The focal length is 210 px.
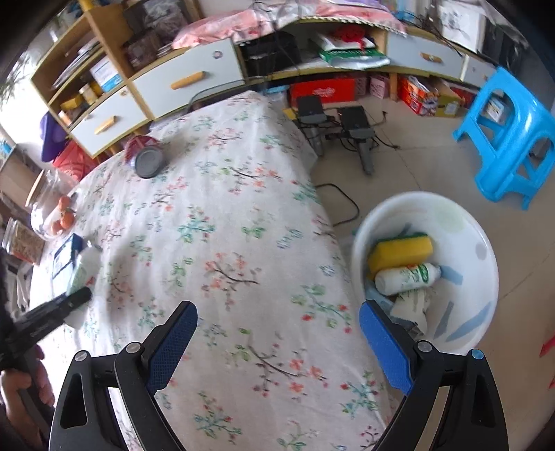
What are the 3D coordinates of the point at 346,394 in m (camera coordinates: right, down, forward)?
(0.053, 0.118, 0.131)

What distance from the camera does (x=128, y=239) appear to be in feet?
0.766

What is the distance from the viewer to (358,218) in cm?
53.9

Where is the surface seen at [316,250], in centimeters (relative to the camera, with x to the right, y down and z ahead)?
(3.3, 0.5, 18.6)

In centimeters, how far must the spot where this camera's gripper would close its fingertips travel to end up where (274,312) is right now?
4.5

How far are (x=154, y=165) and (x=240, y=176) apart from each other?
147mm

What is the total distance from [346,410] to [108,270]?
316 mm

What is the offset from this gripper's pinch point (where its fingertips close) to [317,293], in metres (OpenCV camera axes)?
(0.030, 0.004, 0.041)

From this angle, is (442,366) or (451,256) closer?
(442,366)

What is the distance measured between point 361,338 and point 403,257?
153 millimetres

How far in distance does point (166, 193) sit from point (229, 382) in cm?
23.5

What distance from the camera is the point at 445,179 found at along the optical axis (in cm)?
53.8

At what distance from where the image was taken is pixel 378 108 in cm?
71.6

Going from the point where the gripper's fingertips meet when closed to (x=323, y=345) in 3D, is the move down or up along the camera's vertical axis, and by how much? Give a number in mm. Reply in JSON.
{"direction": "down", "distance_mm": 43}

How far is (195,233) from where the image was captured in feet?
0.705

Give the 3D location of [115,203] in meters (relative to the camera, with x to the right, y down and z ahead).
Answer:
(-0.265, -0.066, 0.269)

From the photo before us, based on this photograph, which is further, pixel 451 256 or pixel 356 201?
pixel 356 201

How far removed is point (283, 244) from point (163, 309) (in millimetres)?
137

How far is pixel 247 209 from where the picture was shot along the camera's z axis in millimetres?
214

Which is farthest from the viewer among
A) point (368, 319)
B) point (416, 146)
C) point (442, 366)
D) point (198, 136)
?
point (416, 146)

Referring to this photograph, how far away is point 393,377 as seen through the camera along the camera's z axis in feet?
0.211

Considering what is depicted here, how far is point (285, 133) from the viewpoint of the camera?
0.891 ft

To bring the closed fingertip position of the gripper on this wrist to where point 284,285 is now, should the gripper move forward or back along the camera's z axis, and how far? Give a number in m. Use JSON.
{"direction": "forward", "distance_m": 0.048}

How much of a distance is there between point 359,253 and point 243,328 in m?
0.125

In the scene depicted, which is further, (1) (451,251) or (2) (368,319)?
(1) (451,251)

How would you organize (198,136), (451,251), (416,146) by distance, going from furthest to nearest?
(416,146) > (198,136) > (451,251)

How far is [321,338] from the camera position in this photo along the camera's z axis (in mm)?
154
